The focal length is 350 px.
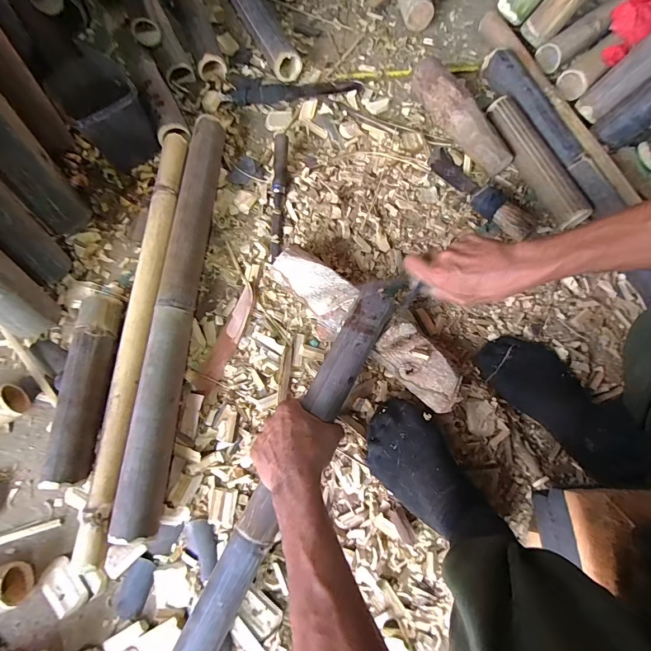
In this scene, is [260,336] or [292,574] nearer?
[292,574]

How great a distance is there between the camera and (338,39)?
736mm

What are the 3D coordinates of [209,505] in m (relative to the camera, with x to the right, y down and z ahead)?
(-0.160, 0.248, 0.480)

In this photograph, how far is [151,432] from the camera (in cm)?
45.3

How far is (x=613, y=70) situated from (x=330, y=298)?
0.650 meters

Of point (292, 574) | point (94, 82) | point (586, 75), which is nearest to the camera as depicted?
point (292, 574)

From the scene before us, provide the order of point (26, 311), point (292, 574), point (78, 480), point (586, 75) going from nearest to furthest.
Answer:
point (292, 574) → point (78, 480) → point (26, 311) → point (586, 75)

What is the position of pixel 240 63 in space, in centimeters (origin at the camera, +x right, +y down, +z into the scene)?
(-17.0, -52.2, 69.4)

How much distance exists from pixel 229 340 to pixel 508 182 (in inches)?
22.61

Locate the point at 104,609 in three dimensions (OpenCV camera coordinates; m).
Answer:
(-0.285, 0.367, 0.450)

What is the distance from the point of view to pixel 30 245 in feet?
1.670

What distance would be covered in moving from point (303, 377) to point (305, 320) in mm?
94

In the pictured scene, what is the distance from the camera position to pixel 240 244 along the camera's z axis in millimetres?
599

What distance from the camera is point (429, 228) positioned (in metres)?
0.620

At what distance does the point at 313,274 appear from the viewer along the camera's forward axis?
0.530 metres

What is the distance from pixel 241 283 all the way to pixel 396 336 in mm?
267

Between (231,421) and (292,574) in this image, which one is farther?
(231,421)

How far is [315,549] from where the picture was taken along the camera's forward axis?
0.309m

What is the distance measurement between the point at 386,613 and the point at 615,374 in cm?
48.1

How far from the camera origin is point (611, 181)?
0.580 metres

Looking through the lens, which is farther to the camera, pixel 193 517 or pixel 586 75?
pixel 586 75

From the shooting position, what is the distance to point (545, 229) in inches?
24.19

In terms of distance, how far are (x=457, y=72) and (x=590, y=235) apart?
552mm
